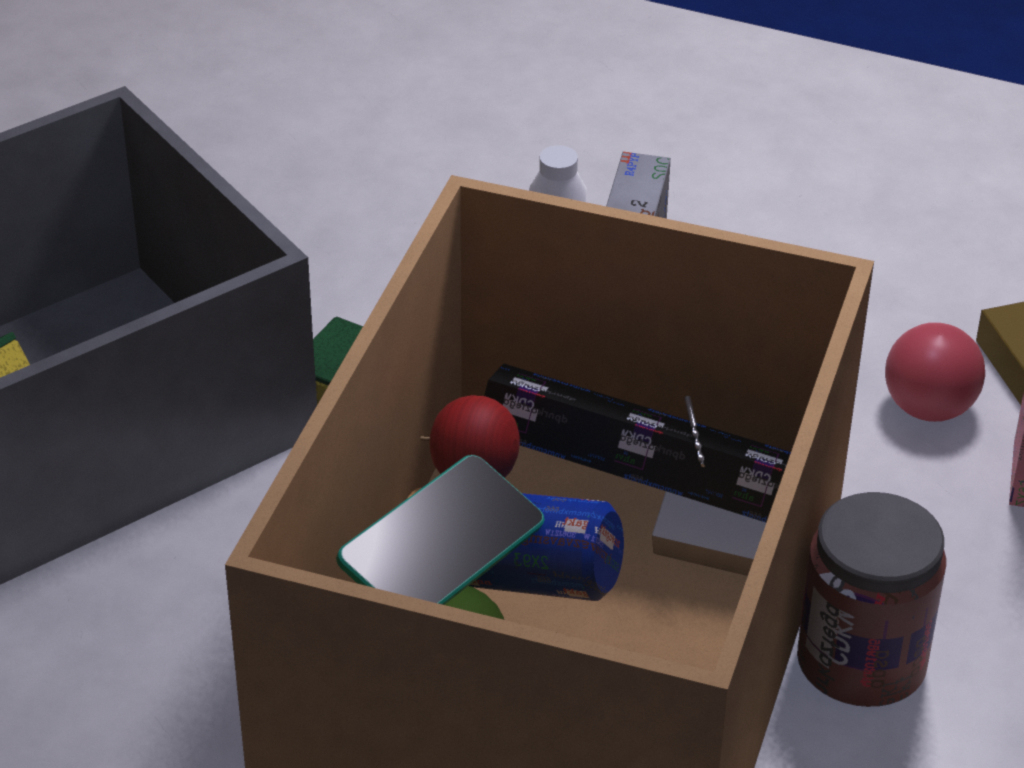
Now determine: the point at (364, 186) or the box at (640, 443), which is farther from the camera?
point at (364, 186)

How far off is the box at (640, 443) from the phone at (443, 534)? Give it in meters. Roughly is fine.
0.2

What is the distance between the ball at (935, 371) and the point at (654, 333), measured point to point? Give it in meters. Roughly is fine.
0.2

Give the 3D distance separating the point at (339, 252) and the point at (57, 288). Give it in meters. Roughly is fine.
0.2

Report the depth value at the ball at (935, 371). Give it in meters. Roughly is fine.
1.8

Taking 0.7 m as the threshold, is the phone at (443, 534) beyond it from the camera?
Yes

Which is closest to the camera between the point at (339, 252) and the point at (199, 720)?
point at (199, 720)

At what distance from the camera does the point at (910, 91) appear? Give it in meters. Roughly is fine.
2.1

